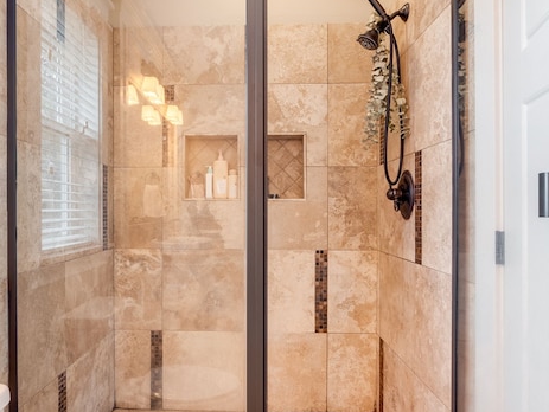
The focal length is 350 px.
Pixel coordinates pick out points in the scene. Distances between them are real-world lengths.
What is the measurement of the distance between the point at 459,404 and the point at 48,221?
140cm

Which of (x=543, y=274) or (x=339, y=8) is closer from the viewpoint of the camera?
(x=543, y=274)

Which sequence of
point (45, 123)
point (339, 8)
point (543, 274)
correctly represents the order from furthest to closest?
point (339, 8) > point (45, 123) > point (543, 274)

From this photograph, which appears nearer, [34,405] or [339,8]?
[34,405]

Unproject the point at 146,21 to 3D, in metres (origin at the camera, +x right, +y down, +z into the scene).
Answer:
(-0.37, -0.53, 1.01)

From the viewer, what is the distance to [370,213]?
196cm

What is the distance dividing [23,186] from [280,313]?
4.55ft

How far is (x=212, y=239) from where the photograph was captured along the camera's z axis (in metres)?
0.99

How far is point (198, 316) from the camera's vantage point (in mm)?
994

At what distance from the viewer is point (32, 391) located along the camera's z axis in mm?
979

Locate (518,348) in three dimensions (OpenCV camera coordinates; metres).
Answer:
(0.62, 0.37, 0.95)

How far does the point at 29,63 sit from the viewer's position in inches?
39.9

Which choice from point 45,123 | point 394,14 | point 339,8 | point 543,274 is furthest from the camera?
point 339,8

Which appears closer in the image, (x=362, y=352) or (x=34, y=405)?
(x=34, y=405)

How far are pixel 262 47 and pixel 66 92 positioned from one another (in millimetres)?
609

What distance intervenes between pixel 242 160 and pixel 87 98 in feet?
1.70

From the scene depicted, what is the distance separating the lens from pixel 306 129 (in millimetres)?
1951

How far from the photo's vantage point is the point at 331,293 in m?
1.94

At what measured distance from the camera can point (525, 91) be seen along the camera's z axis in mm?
936

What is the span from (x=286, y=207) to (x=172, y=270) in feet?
3.38

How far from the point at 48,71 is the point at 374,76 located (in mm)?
1290

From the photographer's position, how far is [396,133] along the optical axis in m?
1.64

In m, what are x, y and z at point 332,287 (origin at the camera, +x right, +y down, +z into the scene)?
(0.31, 0.45, 1.95)
